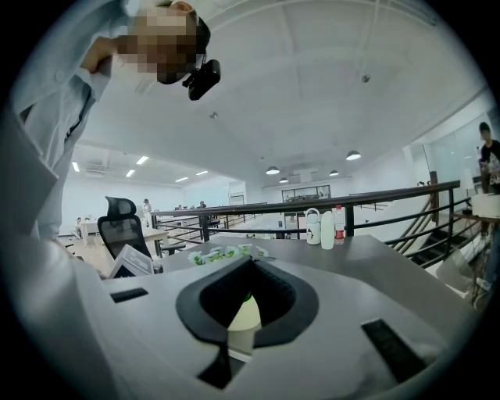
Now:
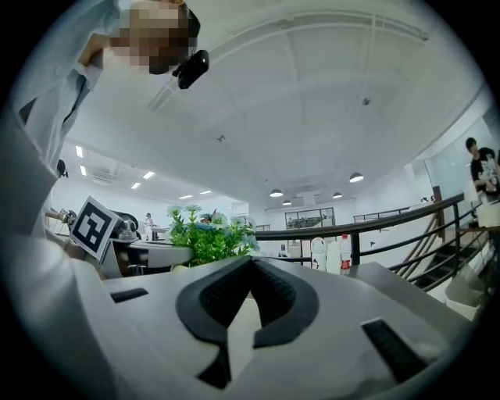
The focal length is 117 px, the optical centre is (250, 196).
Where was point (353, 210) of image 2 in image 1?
[349, 188]
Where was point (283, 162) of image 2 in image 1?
[279, 138]
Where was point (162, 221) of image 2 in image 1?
[160, 205]
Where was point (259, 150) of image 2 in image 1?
[254, 126]
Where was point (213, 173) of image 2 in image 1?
[208, 153]
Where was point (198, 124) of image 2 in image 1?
[189, 103]
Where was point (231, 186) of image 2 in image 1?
[227, 165]
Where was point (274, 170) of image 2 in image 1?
[270, 147]
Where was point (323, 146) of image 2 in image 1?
[321, 122]
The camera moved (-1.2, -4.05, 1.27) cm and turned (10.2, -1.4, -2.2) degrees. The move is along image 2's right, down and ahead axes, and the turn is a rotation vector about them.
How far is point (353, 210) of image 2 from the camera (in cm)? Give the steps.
Match in image 1: (349, 188)
Lens distortion: too large to triangulate
Depth by eye ~ 557.9 cm
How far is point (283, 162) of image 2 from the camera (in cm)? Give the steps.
Match in image 1: (279, 138)
Lens distortion: small
Without the rotation = (279, 138) rotated by (-10.2, 1.4, 2.2) degrees = (282, 163)
Parallax in x = 282 - 283 = -1 px, too small to triangulate
Depth by eye ~ 451.1 cm
